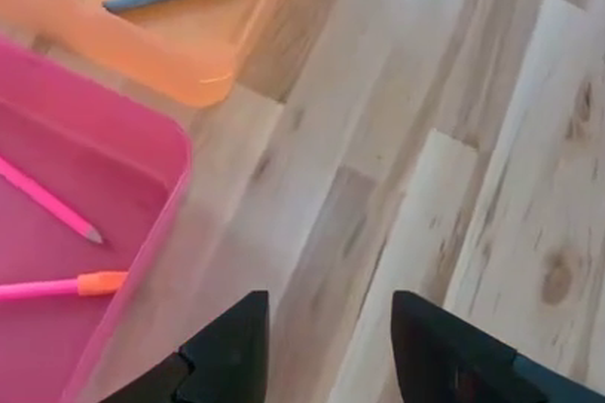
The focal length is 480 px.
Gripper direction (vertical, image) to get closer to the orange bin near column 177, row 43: up.
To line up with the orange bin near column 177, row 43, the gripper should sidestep left.
